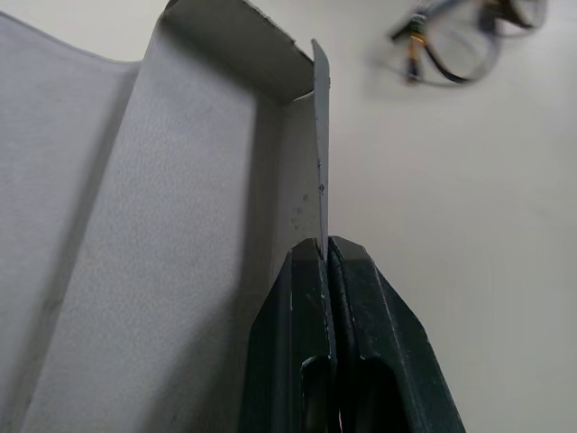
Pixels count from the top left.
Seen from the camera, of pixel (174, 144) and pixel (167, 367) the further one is pixel (174, 144).
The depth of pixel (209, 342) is 9.0 centimeters.
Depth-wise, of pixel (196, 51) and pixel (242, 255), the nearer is pixel (242, 255).
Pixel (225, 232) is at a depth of 10.9 centimeters.
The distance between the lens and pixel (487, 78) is 17.2 centimeters.
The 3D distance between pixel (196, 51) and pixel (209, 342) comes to 10.9 centimeters.
